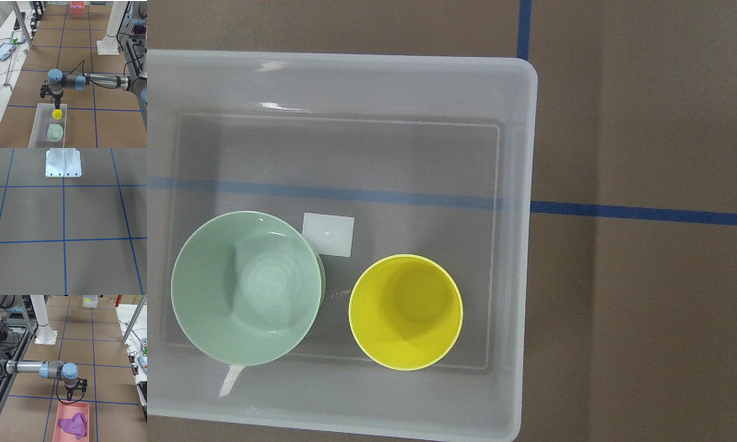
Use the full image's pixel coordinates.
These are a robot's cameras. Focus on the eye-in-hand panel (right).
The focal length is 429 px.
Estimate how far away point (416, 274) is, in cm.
35.8
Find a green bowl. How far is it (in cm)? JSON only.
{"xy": [243, 287], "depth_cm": 37.7}
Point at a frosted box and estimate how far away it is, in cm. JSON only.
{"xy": [526, 184], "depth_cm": 26.5}
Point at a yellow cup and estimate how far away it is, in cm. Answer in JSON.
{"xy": [405, 313], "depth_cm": 35.8}
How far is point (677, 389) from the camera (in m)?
0.35
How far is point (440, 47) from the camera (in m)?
0.37
